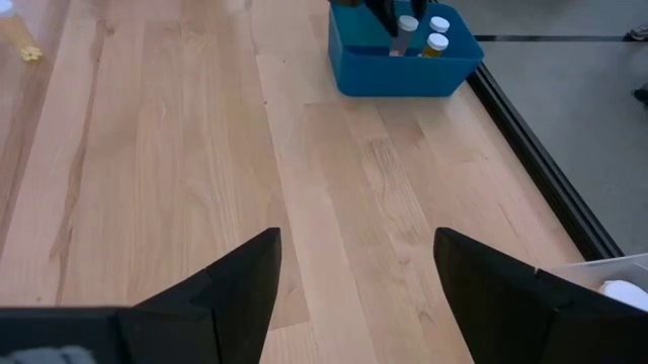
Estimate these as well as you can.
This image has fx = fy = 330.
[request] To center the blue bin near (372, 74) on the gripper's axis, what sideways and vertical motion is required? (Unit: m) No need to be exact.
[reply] The gripper should go 0.05 m to the right and 0.04 m up.
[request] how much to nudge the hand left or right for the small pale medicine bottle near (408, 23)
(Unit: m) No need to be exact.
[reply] Looks like 0.10 m to the right.
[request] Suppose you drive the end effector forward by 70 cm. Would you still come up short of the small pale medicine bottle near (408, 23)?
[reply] No.
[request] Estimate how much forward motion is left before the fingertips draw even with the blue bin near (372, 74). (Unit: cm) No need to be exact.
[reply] Approximately 32 cm.
